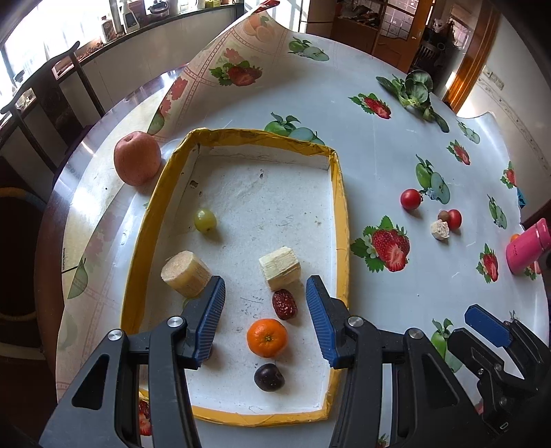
Query: Can you tell me whether the large red apple near <136, 156> or the green grape near <203, 220> is smaller in real life?
a) the large red apple
b) the green grape
Result: b) the green grape
Query: To reach the large red apple near <136, 156>, which way would the yellow-rimmed tray near <272, 190> need to slide across the image, right or left?
a) left
b) right
Result: a) left
Query: what move in the camera's directions, left/right, up/down and forward/back, gets the green grape near <203, 220> to where the large red apple near <136, 156> is?
a) 9.6 centimetres to the left / 8.0 centimetres down / 0.7 centimetres forward
b) 9.6 centimetres to the left / 8.0 centimetres up / 0.7 centimetres forward
c) 9.6 centimetres to the right / 8.0 centimetres up / 0.7 centimetres forward
d) 9.6 centimetres to the right / 8.0 centimetres down / 0.7 centimetres forward
Result: b) 9.6 centimetres to the left / 8.0 centimetres up / 0.7 centimetres forward
